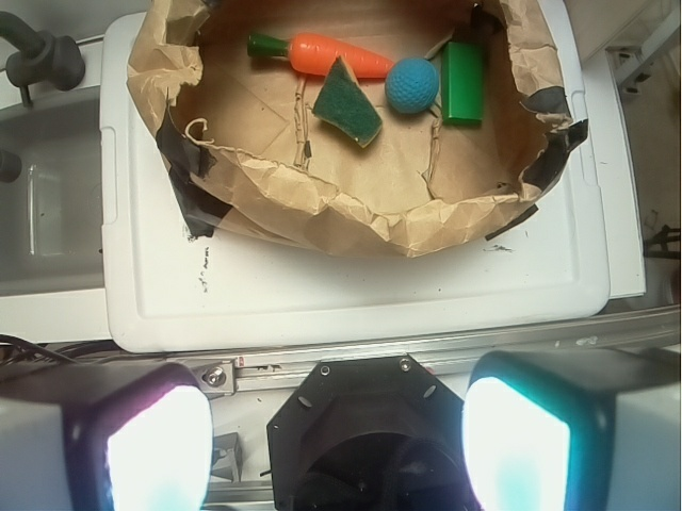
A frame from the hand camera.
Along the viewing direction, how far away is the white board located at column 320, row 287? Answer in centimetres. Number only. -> 28.2
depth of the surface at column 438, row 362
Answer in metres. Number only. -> 0.276
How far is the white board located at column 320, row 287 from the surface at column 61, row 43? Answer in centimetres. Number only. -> 30.9
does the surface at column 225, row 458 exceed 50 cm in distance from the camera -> no
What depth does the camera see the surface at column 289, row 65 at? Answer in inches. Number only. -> 11.4
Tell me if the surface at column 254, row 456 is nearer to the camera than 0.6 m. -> yes
